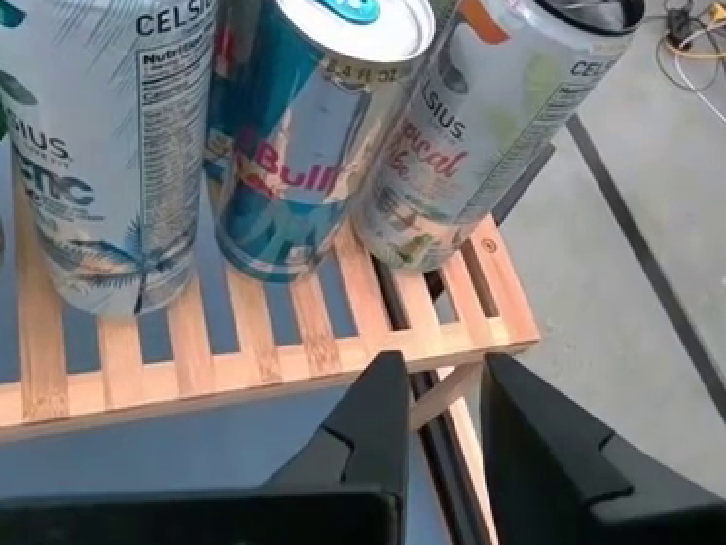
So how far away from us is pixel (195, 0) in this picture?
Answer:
15.1 cm
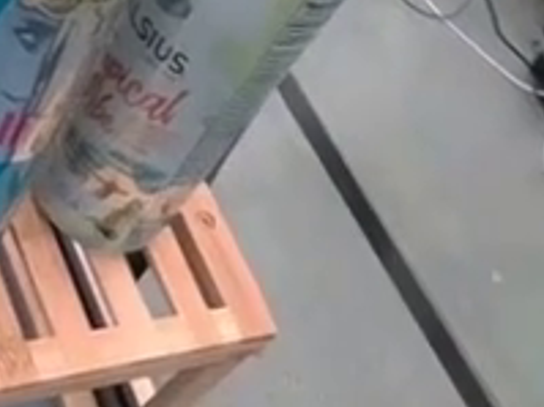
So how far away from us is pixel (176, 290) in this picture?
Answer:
35.0 cm
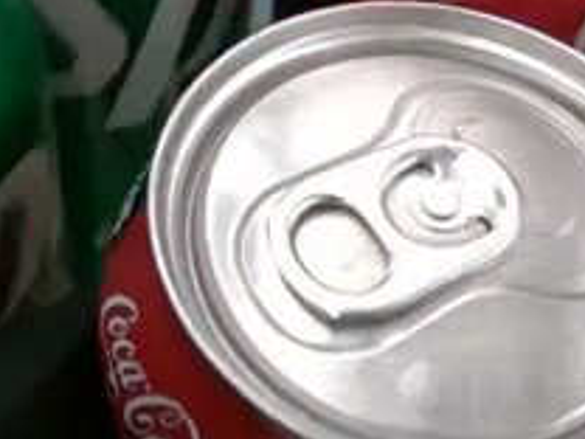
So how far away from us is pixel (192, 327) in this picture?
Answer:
7.7 cm
